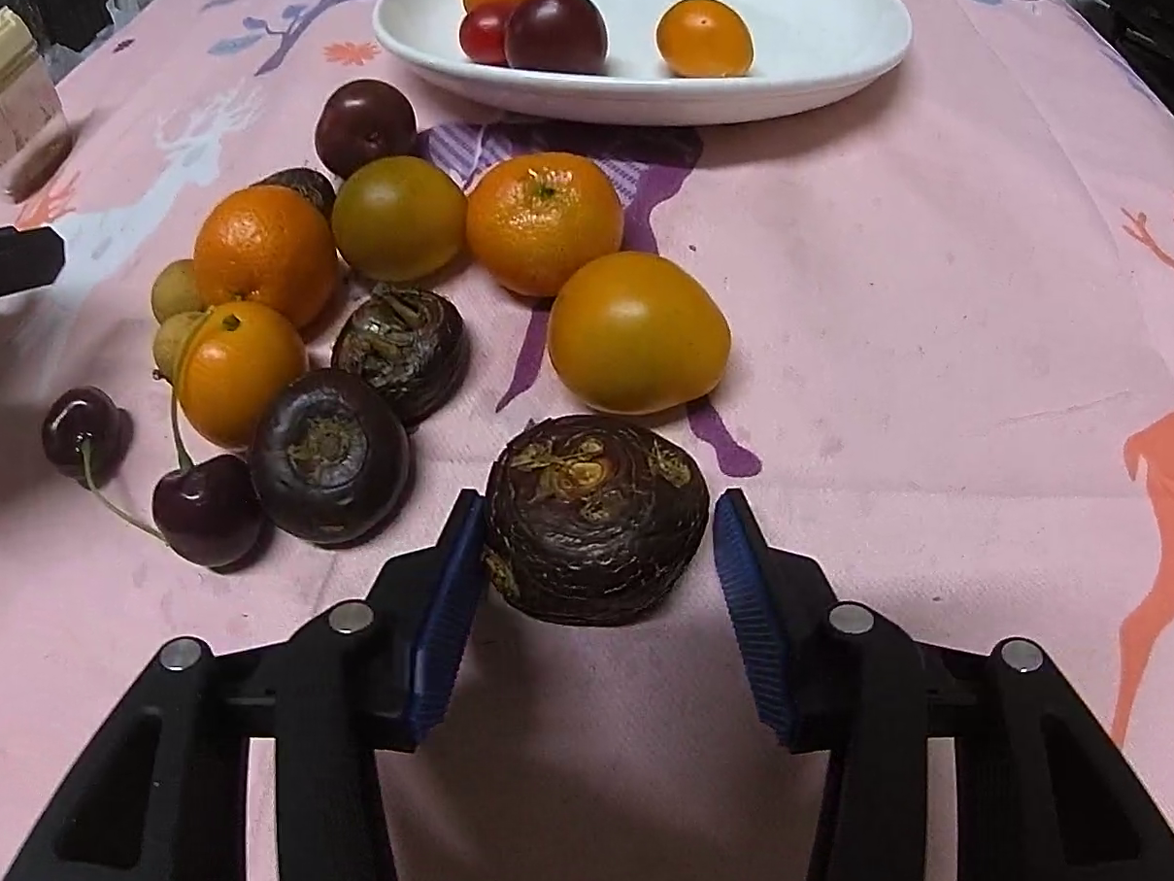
From the image, the width of the dark wrinkled fruit near column 597, row 509 is estimated at 4.2 centimeters.
Of the pair the white plate near column 823, row 22 and the pink deer-print cloth near column 1028, row 387, the one farther out is the white plate.
